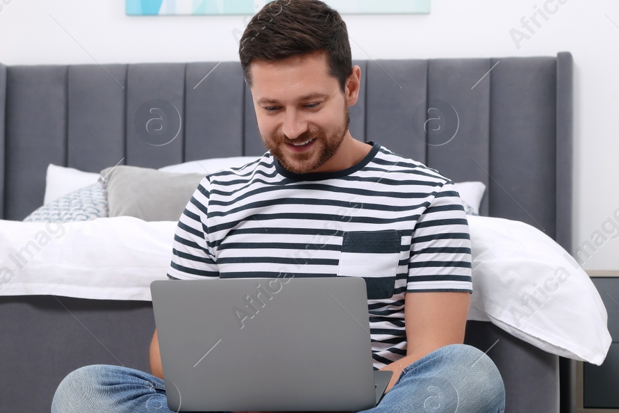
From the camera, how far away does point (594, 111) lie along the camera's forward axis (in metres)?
3.31

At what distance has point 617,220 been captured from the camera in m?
3.26

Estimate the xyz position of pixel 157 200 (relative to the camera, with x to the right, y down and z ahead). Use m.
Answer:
(-0.45, -0.02, 2.70)

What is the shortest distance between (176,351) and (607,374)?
1.88 m

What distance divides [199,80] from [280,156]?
2.00 m

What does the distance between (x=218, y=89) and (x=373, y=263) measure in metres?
2.07

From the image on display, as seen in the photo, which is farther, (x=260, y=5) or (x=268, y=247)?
(x=260, y=5)

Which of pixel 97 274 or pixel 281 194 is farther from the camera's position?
pixel 97 274

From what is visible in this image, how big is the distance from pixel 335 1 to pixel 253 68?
6.88 feet

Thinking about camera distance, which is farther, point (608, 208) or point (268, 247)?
point (608, 208)

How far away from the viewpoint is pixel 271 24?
4.54 feet

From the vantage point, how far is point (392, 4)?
3.40 metres

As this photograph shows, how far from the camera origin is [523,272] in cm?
166

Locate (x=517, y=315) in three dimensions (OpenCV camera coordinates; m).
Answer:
(0.38, 0.20, 1.66)

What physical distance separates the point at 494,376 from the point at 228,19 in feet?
8.04

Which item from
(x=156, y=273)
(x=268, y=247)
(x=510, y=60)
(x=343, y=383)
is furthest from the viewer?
(x=510, y=60)

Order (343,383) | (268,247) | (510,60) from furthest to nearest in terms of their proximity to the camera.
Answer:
(510,60)
(268,247)
(343,383)

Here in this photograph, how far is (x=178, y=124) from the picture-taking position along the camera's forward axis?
132 inches

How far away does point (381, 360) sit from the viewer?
1414mm

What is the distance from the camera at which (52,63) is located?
352 centimetres

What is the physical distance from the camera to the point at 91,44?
3.52 m

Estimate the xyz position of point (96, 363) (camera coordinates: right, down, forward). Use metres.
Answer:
(-0.39, 0.29, 1.68)

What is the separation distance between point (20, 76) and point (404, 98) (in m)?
1.42
